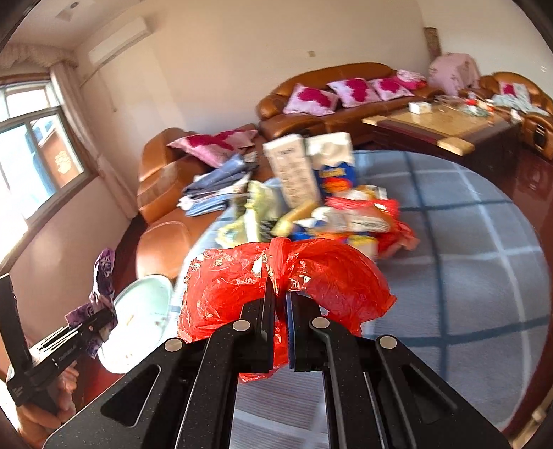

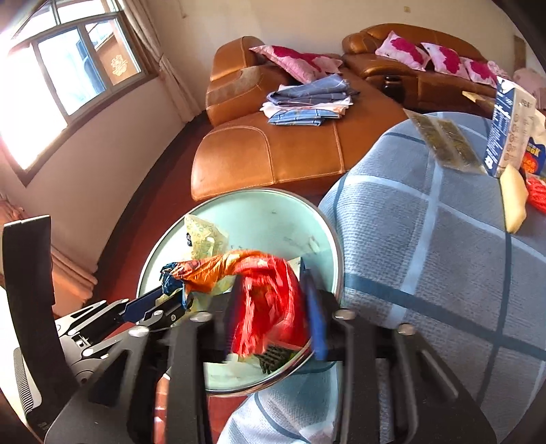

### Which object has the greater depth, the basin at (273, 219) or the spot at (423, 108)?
The spot at (423, 108).

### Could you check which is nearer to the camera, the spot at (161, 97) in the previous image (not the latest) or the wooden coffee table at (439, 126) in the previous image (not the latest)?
The wooden coffee table at (439, 126) in the previous image (not the latest).

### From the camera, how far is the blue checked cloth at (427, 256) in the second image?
Approx. 0.13 meters.

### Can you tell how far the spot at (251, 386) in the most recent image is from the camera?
Approx. 0.11 meters.

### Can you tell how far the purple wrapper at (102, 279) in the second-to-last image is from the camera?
Approx. 0.21 meters.

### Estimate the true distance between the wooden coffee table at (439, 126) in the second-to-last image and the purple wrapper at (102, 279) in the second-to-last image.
Approx. 1.47 meters.

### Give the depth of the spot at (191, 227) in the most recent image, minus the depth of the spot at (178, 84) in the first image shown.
-1.82 meters.

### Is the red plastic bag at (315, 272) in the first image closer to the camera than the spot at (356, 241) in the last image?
Yep.

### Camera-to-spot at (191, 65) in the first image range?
Approx. 1.94 meters.

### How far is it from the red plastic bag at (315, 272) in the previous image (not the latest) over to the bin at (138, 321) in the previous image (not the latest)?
Approx. 0.49 meters.

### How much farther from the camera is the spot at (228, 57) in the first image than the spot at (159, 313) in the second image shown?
1.88 meters.

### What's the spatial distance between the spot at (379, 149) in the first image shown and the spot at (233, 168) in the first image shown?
Approx. 1.00 meters.

